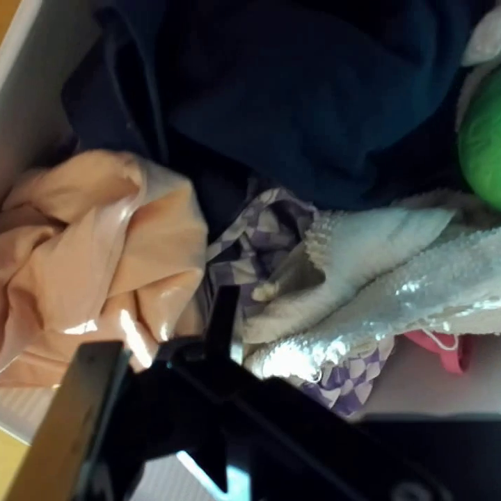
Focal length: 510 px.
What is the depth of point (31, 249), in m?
0.267
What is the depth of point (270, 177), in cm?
21.5
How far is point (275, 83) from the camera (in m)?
0.194
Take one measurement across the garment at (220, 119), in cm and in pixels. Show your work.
Actual size ≈ 17.5 cm
Edge pixels: (69, 119), (453, 119)
Size in pixels = 453 - 69 = 384 px
